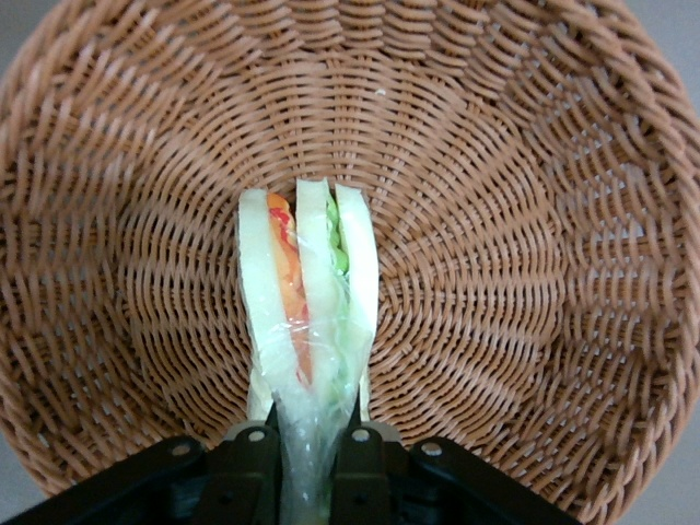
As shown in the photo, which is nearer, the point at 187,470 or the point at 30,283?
the point at 187,470

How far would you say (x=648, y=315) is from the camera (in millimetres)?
176

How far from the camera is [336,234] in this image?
0.17 m

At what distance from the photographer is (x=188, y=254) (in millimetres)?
199

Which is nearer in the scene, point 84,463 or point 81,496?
point 81,496

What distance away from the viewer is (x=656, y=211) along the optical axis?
16.5 centimetres

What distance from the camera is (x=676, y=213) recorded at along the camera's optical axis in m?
0.16

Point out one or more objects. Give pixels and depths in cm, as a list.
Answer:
- triangular white-bread sandwich (312, 299): 14.5 cm

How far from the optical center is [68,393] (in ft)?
0.62

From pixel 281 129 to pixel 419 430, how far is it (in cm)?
16.1

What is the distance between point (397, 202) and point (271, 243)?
0.07 metres

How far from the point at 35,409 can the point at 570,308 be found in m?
0.24

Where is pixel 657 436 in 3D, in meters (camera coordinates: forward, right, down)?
(0.169, 0.122, 0.068)

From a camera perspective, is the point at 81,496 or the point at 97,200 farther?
the point at 97,200

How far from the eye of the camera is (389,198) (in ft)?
0.64

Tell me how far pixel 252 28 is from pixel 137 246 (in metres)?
0.11

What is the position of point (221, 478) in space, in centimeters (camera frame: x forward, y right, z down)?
(9.3, -2.9, 4.6)

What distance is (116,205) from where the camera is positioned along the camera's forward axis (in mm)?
196
